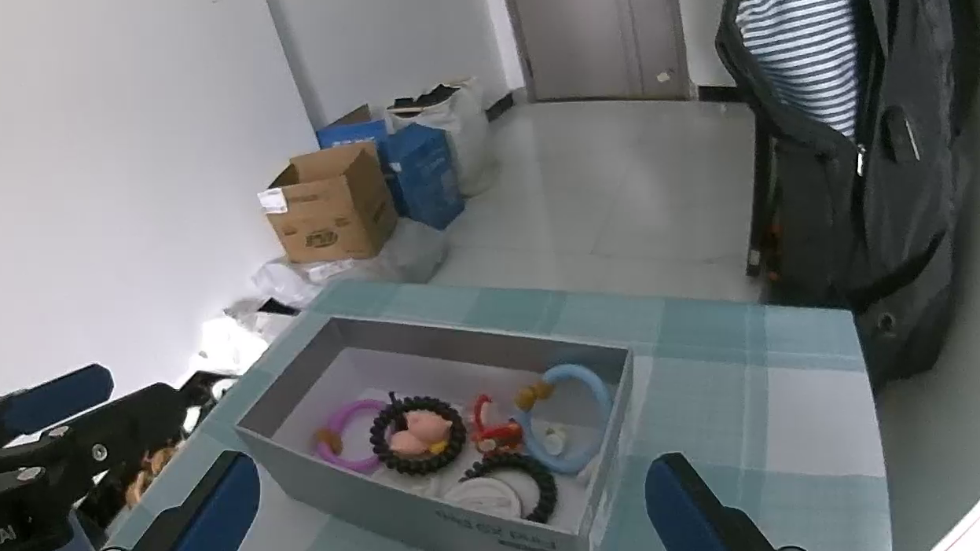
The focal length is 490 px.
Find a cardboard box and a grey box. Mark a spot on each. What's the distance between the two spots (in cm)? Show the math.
Cardboard box: at (330, 206), depth ≈ 105.0 cm
Grey box: at (356, 359), depth ≈ 30.8 cm
Difference in the image plane ≈ 35.2 cm
Depth difference = 105.0 - 30.8 = 74.2 cm
Distance = √(difference in the image plane² + depth difference²) = √(35.2² + 74.2²) = 82.1 cm
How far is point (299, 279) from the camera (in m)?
1.122
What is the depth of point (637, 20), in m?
1.831
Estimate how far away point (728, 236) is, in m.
1.063
